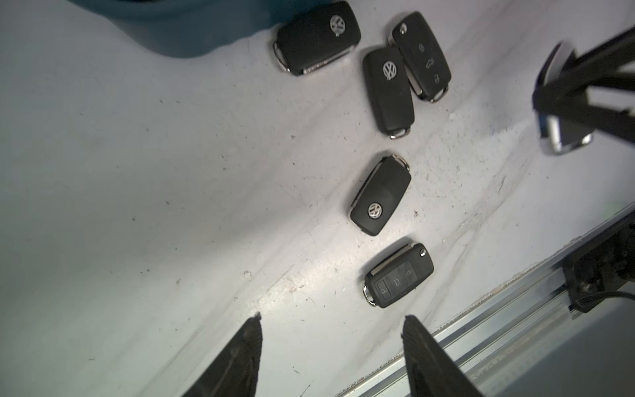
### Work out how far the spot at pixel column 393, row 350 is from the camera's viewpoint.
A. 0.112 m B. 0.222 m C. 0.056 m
B. 0.222 m

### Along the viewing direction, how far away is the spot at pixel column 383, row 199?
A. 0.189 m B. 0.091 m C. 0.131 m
A. 0.189 m

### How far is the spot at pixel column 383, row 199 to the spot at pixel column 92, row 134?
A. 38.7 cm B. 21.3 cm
B. 21.3 cm

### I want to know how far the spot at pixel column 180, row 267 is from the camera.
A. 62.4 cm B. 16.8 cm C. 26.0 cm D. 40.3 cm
B. 16.8 cm

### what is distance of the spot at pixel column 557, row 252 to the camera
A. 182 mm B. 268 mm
B. 268 mm

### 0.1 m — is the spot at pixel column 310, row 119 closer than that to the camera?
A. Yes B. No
B. No

